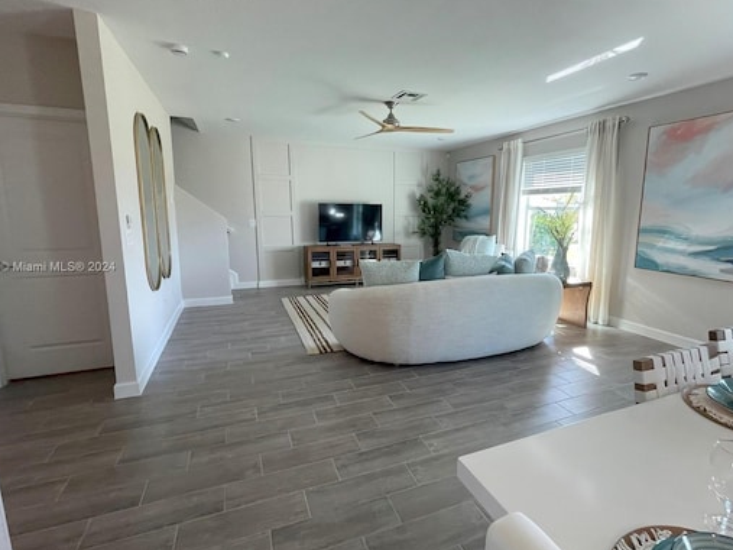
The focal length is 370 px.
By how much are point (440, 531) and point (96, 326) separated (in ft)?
10.5

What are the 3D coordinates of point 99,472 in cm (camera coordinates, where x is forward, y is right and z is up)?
(209, -139, -104)

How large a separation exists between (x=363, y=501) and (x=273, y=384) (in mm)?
1418

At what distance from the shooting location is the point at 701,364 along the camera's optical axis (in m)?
1.33

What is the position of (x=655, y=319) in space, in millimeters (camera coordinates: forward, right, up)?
(3790, 3144, -475)

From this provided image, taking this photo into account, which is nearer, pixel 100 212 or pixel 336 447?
pixel 336 447

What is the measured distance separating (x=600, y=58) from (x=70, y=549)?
14.1ft

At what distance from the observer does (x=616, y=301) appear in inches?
165

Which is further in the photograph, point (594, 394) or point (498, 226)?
point (498, 226)

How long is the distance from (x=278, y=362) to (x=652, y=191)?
4134mm

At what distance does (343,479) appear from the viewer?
1961mm

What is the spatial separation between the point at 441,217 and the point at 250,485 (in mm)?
6077

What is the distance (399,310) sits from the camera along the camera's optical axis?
3062mm

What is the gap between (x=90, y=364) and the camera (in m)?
3.38

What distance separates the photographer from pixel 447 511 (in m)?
1.73

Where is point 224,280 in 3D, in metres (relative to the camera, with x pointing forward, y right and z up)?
(5.52, -2.01, -0.06)

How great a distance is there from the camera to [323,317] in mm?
4730

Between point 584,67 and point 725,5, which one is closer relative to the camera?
point 725,5

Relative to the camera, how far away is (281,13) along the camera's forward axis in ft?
7.50

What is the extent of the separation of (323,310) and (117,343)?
101 inches

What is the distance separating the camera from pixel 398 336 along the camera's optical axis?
3149 millimetres

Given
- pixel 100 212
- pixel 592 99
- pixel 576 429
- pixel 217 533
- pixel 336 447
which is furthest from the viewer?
pixel 592 99

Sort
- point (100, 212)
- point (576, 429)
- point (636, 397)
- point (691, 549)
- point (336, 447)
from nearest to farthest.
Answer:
point (691, 549)
point (576, 429)
point (636, 397)
point (336, 447)
point (100, 212)
